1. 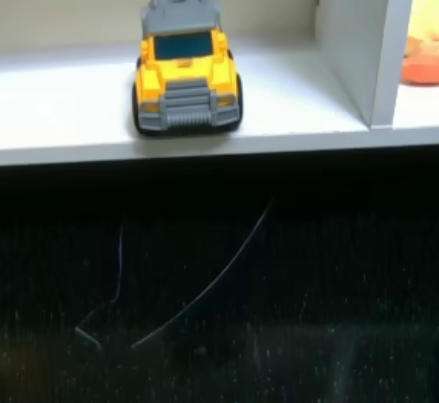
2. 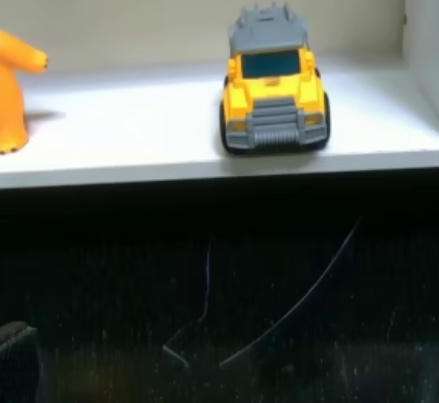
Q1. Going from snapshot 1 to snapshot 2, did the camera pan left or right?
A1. Left

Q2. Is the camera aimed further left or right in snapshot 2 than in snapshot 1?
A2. Left

